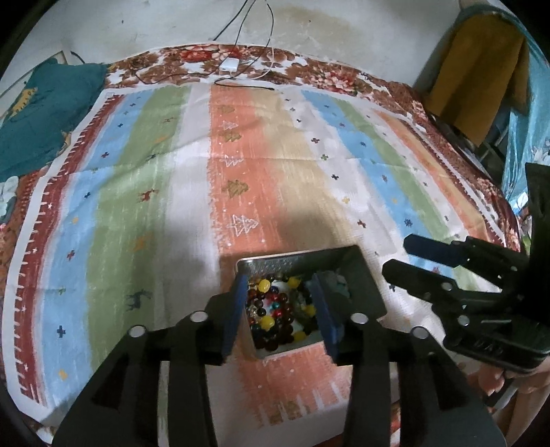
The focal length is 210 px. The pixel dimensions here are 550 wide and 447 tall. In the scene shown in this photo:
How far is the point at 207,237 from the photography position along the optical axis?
259 millimetres

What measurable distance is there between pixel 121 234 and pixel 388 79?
146.3 centimetres

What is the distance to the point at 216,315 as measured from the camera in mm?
79

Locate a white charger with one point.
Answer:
(229, 64)

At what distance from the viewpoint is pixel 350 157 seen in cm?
43.8

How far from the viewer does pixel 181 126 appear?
384mm

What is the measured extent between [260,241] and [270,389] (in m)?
0.18

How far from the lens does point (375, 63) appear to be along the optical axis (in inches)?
33.30

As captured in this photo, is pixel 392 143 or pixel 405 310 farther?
pixel 392 143

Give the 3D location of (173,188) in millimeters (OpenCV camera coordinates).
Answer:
(-162, -60, 292)

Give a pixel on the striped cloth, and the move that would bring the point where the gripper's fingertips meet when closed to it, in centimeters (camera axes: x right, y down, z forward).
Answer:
[144,172], offset (-21.8, -12.4, 15.6)

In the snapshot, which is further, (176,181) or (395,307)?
(176,181)

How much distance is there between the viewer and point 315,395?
0.17 metres

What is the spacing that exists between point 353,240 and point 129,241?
0.32m

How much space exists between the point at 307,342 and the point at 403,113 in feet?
3.74

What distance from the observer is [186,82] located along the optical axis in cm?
52.3

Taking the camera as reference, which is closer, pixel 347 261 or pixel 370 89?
pixel 347 261

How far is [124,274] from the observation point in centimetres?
20.1

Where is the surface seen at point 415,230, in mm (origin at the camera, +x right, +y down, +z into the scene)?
(277, 7, 366)
